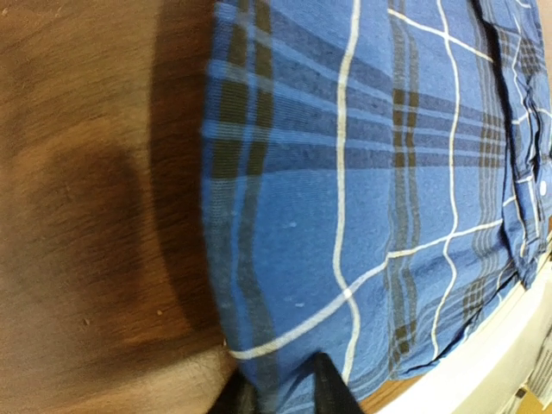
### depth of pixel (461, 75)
Approx. 0.138 meters.

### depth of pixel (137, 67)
Approx. 0.080 meters.

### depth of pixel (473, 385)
Approx. 0.261 meters.

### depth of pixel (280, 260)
Approx. 0.091 meters.

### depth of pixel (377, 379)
Approx. 0.129 meters.

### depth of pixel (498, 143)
Approx. 0.172 meters.

